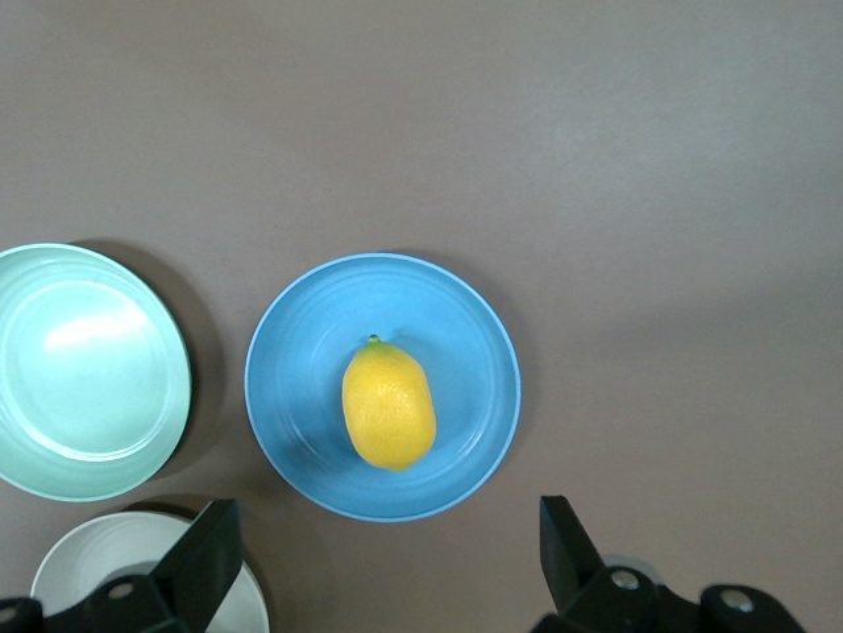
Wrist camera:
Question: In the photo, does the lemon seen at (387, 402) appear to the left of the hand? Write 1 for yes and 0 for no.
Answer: 1

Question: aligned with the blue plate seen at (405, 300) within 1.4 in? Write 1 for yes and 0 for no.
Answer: 0

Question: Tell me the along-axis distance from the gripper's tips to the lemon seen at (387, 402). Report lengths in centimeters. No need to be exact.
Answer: 16 cm

